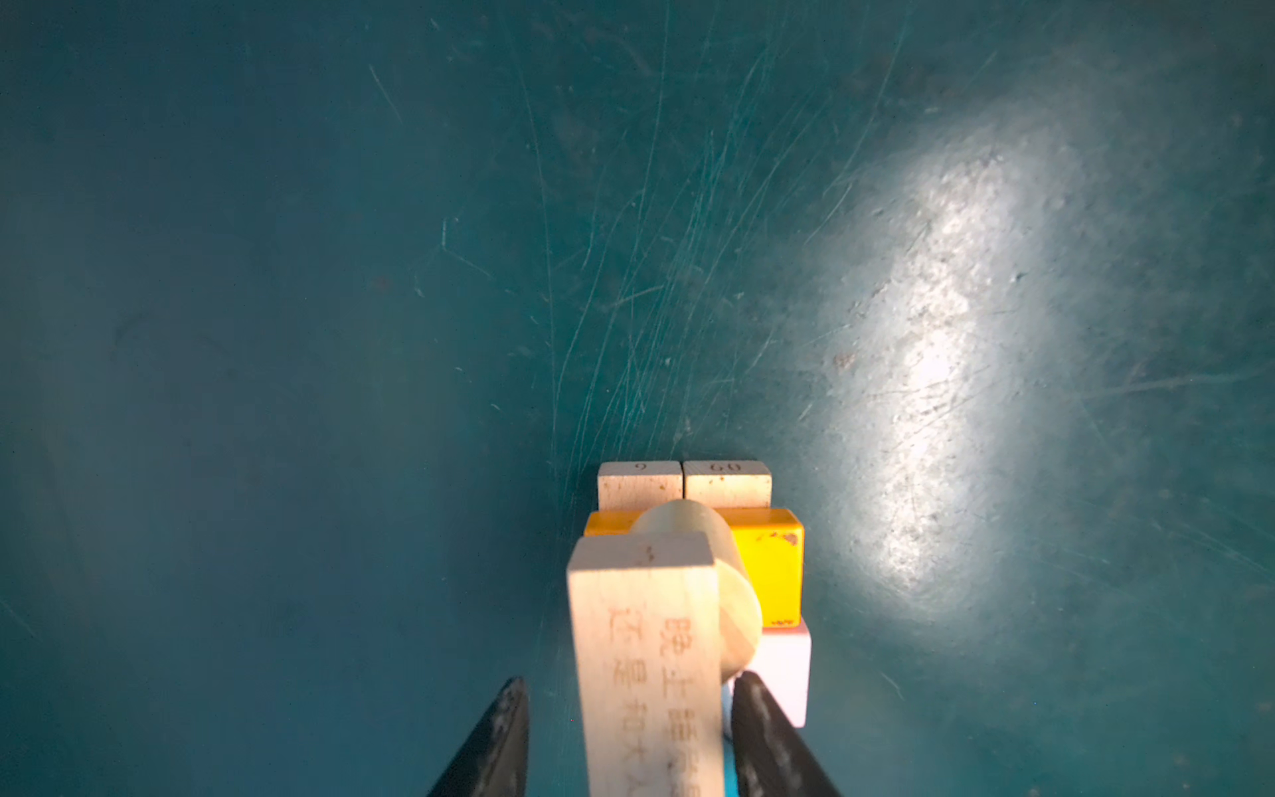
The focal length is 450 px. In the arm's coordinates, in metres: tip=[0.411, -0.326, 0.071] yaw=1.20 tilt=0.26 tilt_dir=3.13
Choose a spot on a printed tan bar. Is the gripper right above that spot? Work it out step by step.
Printed tan bar: pixel (645, 620)
Spot straight below the gripper: (626, 689)
Gap right in the picture ≈ 0.004 m
Gap up in the picture ≈ 0.023 m
Picture right, in the arm's axes = (cos(yaw), sin(yaw)) = (cos(1.20), sin(1.20)) = (0.362, 0.932)
Picture up, in the arm's axes = (-sin(yaw), cos(yaw)) = (-0.932, 0.362)
Move = gap right · picture right + gap up · picture up = 0.004 · (0.362, 0.932) + 0.023 · (-0.932, 0.362) = (-0.020, 0.012) m
New position = tip + move = (0.411, -0.326) + (-0.020, 0.012) = (0.391, -0.314) m
Distance to move = √((-0.020)² + 0.012²) = 0.023 m
Lined up (within 0.02 m)? 0.023 ≥ 0.02, so no
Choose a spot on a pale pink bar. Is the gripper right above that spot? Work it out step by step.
Pale pink bar: pixel (783, 673)
Spot straight below the gripper: (626, 689)
Gap right in the picture ≈ 0.041 m
Gap up in the picture ≈ -0.016 m (as if seen from straight overhead; perspective puts the point's pixel above the landing spot)
Picture right, in the arm's axes = (cos(yaw), sin(yaw)) = (cos(1.20), sin(1.20)) = (0.362, 0.932)
Picture up, in the arm's axes = (-sin(yaw), cos(yaw)) = (-0.932, 0.362)
Move = gap right · picture right + gap up · picture up = 0.041 · (0.362, 0.932) + (-0.016) · (-0.932, 0.362) = (0.030, 0.032) m
New position = tip + move = (0.411, -0.326) + (0.030, 0.032) = (0.441, -0.294) m
Distance to move = √(0.030² + 0.032²) = 0.044 m
Lined up (within 0.02 m)? 0.044 ≥ 0.02, so no
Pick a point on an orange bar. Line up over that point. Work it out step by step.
Orange bar: pixel (767, 558)
Spot straight below the gripper: (626, 689)
Gap right in the picture ≈ 0.034 m
Gap up in the picture ≈ 0.013 m
Picture right, in the arm's axes = (cos(yaw), sin(yaw)) = (cos(1.20), sin(1.20)) = (0.362, 0.932)
Picture up, in the arm's axes = (-sin(yaw), cos(yaw)) = (-0.932, 0.362)
Move = gap right · picture right + gap up · picture up = 0.034 · (0.362, 0.932) + 0.013 · (-0.932, 0.362) = (0.000, 0.036) m
New position = tip + move = (0.411, -0.326) + (0.000, 0.036) = (0.411, -0.290) m
Distance to move = √(0.000² + 0.036²) = 0.036 m
Lined up to begin with (within 0.02 m)? 0.036 ≥ 0.02, so no
